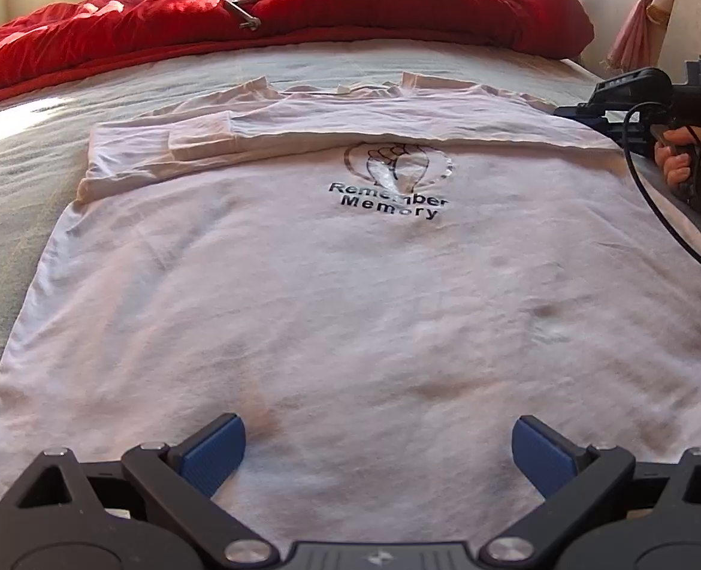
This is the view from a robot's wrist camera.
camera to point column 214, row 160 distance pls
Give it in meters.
It's about 0.301 m away.
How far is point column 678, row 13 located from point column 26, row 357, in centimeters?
About 223.4 cm.
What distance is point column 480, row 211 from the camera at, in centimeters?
Looks like 27.1 cm.
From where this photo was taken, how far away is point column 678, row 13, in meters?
1.250 m from the camera.
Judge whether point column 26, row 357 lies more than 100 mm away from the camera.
yes
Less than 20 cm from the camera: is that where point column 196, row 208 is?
no
